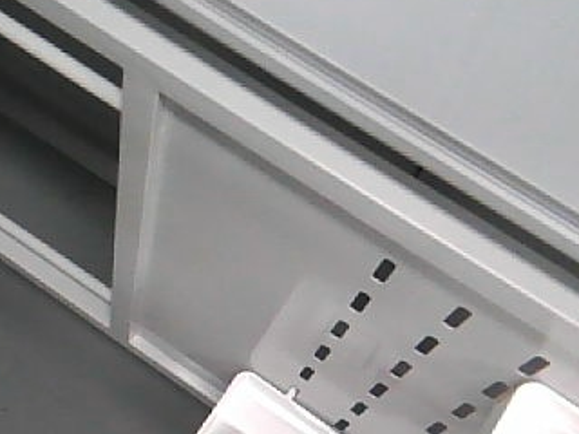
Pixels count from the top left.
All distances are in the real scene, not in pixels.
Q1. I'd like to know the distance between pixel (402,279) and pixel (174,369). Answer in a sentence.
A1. Pixel (402,279) and pixel (174,369) sit about 0.315 m from each other.

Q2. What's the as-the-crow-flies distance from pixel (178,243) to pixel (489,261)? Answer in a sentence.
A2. The Euclidean distance from pixel (178,243) to pixel (489,261) measures 0.218 m.

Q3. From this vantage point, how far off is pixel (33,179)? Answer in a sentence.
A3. Pixel (33,179) is at a depth of 1.171 m.

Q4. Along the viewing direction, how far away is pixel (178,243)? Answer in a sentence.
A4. From the lens, pixel (178,243) is about 0.530 m away.

